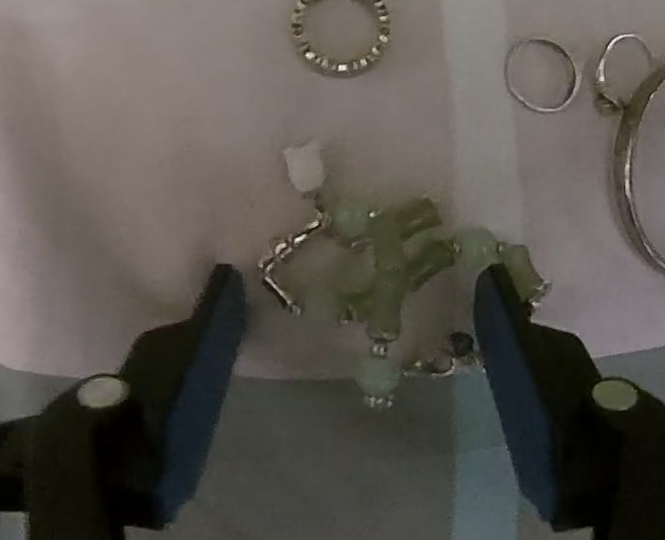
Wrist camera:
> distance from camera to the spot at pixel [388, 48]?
Roughly 12.8 cm.
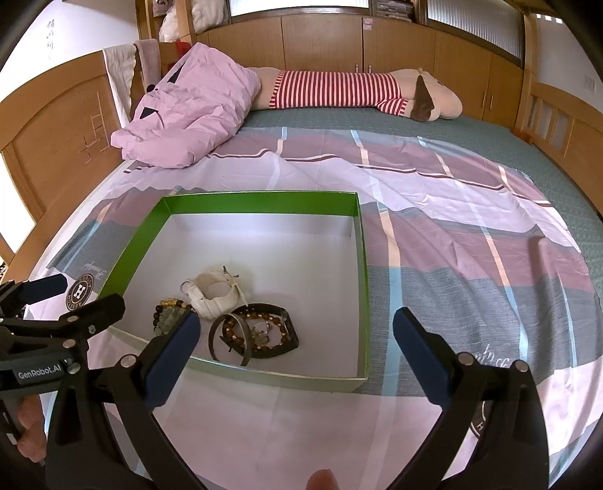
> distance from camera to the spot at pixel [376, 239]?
Roughly 30.9 cm.
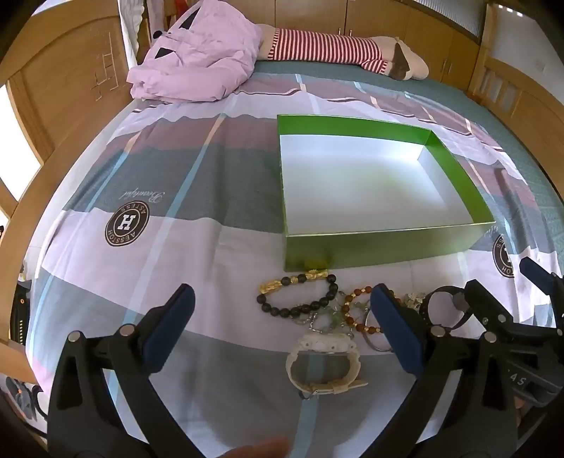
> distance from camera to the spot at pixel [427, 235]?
Roughly 18.3 cm.
